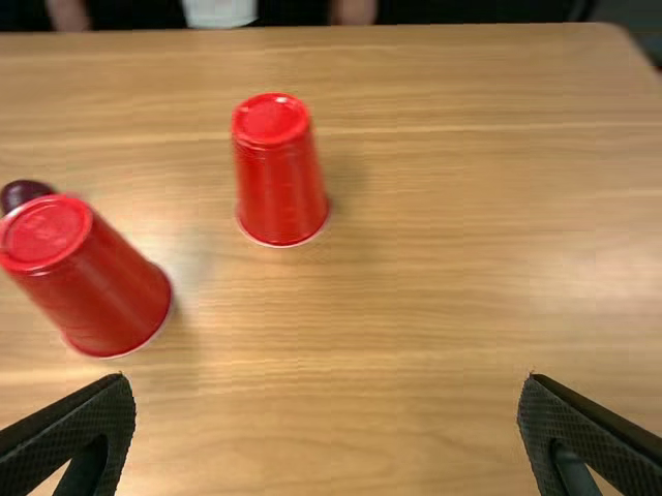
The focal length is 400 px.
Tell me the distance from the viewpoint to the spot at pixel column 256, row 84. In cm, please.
I'd say 52.4 centimetres.
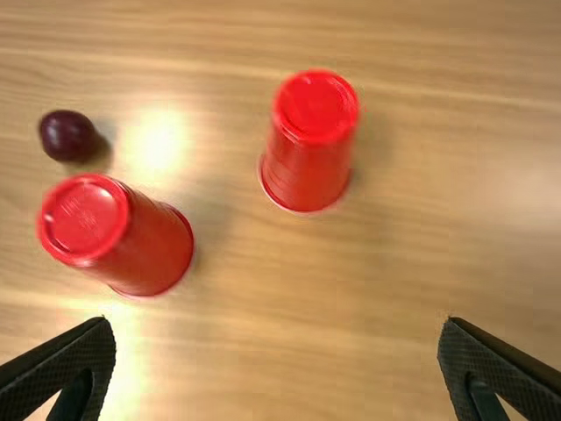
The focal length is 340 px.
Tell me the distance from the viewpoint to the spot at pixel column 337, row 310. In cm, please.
I'd say 31.5 centimetres.
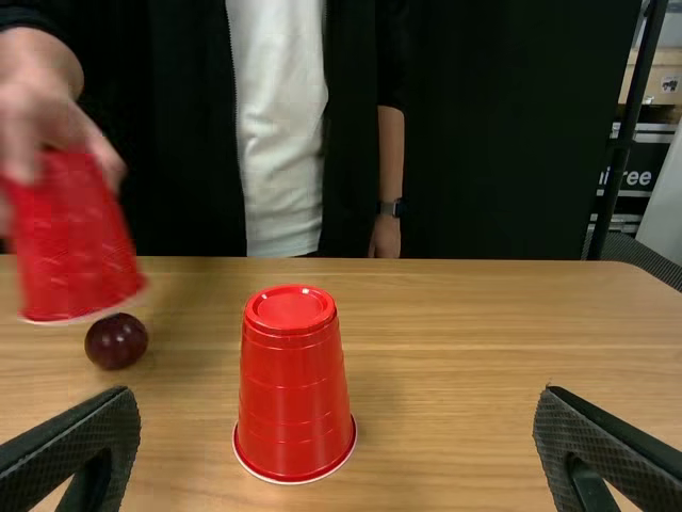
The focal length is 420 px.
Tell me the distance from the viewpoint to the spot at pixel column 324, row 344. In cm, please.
I'd say 27.2 centimetres.
